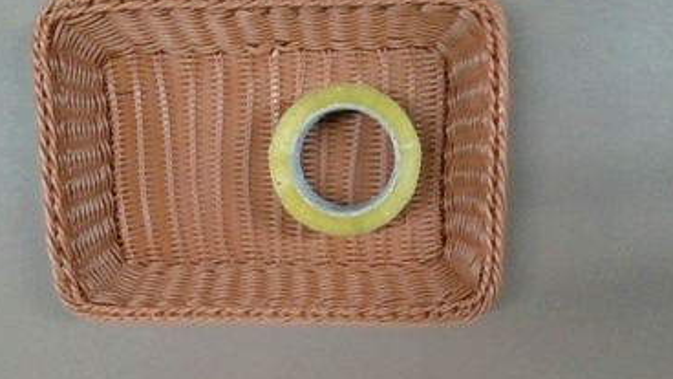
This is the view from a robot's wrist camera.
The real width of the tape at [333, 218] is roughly 4.4 inches.
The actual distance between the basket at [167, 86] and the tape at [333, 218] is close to 6.9 inches.
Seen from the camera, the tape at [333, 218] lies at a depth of 21.1 inches.
